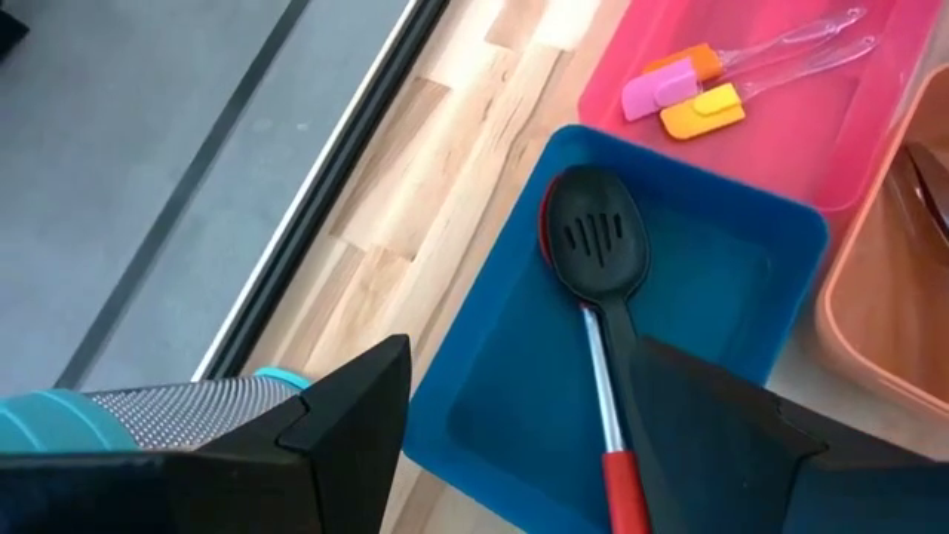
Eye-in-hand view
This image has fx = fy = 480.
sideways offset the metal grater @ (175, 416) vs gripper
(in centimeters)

left 18.4 cm

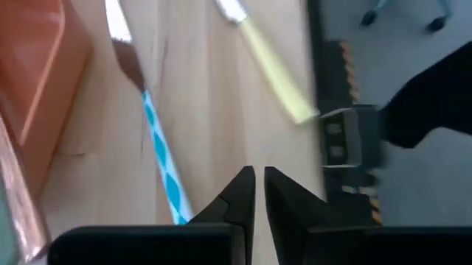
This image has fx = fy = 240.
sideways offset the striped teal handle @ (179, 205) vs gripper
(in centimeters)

left 5.0 cm

